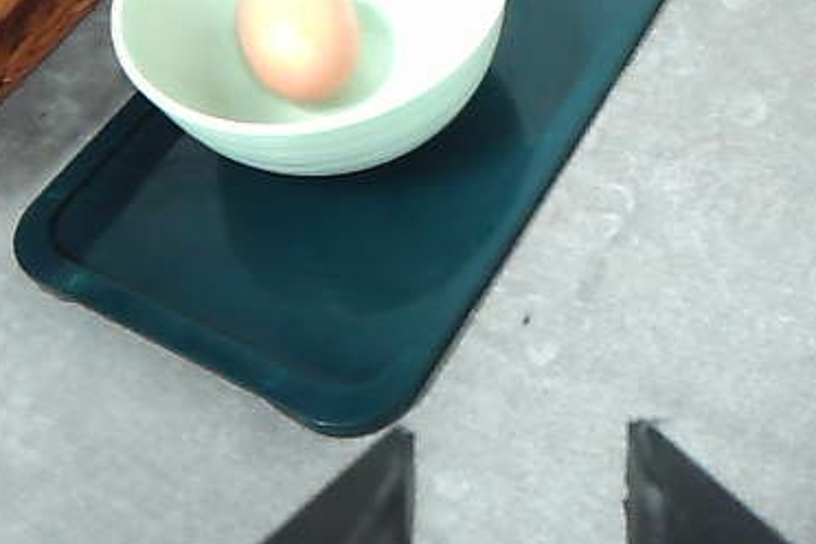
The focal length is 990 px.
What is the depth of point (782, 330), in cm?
31.9
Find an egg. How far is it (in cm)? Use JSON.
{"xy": [295, 23], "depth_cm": 35.5}
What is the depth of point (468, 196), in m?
0.352
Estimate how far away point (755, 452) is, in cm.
29.8
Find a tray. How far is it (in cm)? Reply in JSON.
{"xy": [325, 292], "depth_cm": 33.5}
